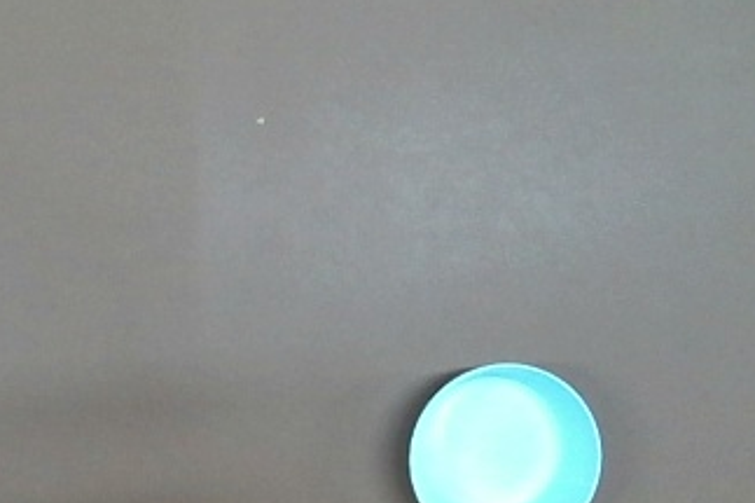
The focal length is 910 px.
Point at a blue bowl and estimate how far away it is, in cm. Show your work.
Location: (506, 445)
Endpoints: (410, 458), (601, 458)
Size in pixels = 601 - 410 = 191 px
Physical size: about 12.0 cm
Distance = focal length * physical size / size in pixels = 910 * 12.0 / 191 = 57.2 cm
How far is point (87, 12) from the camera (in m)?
0.581
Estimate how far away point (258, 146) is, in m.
0.587
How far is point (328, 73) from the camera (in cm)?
58.2
